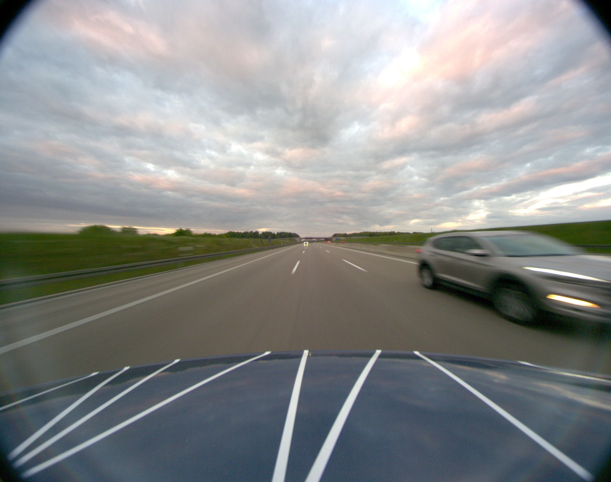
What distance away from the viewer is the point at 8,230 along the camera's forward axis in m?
9.94

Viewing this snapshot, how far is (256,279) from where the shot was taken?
31.9 feet

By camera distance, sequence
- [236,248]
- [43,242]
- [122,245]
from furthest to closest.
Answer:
[236,248] > [122,245] > [43,242]

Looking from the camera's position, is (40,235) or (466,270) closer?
(466,270)

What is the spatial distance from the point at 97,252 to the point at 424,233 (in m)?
67.7

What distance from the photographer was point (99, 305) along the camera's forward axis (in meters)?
6.20

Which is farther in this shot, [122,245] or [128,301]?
[122,245]

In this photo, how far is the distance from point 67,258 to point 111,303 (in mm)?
7784

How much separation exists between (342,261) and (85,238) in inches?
647

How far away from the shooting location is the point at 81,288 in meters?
8.35

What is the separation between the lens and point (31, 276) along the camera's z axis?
29.5 feet

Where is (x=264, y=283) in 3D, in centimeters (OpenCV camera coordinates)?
(-172, 163, 875)

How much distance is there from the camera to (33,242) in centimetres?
1069

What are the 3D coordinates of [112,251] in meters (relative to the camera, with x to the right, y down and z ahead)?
(-12.19, 0.49, 13.48)

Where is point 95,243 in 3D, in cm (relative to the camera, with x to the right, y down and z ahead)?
(-1297, 1, 1319)

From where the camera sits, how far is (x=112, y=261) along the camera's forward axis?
1261cm

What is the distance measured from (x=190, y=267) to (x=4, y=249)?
25.3 feet

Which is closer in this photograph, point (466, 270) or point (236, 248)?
point (466, 270)

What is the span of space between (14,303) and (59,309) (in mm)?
2116

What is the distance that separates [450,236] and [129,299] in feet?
184

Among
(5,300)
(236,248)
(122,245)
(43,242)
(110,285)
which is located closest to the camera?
(5,300)

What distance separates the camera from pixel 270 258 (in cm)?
2218

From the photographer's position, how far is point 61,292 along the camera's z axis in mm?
7666
